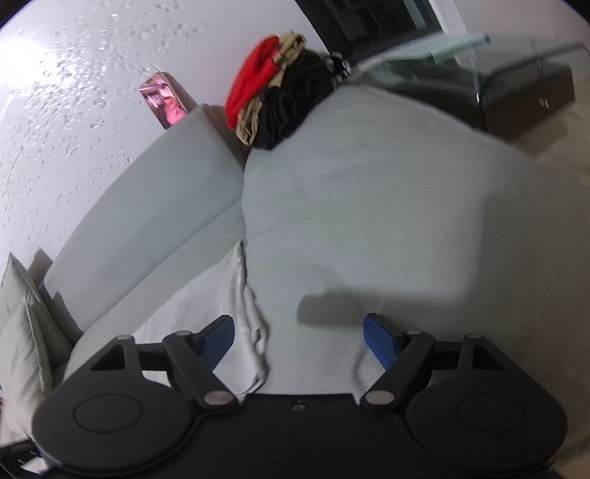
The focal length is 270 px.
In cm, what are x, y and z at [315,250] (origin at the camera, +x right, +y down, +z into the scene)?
(1.3, -0.4, 22.6)

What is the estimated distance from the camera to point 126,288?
24.87 inches

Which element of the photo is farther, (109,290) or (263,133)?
(109,290)

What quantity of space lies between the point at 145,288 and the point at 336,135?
51.6cm

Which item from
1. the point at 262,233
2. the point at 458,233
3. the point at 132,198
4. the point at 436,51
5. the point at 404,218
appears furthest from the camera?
the point at 132,198

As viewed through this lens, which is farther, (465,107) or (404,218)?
(465,107)

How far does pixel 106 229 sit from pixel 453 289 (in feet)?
2.497

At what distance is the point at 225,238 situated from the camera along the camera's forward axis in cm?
47.7

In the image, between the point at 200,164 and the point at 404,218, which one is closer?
the point at 404,218

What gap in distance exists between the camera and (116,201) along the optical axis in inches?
22.58

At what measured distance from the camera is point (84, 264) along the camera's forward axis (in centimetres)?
62.3

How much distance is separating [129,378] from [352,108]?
1.163 ft

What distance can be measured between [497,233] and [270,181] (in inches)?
11.90

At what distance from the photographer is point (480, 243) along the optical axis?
12.9 centimetres

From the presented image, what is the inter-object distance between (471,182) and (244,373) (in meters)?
0.237

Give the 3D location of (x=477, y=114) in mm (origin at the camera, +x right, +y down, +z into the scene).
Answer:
(282, -224, 323)

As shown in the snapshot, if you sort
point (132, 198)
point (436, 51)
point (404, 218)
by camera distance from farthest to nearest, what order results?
1. point (132, 198)
2. point (436, 51)
3. point (404, 218)

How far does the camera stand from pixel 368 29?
0.606 metres

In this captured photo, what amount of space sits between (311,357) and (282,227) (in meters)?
0.146

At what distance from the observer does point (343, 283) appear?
18.8 cm

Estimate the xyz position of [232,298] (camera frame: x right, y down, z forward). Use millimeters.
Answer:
(-85, 54, 337)

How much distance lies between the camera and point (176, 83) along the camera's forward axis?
1.790 feet

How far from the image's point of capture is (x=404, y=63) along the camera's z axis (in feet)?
1.614
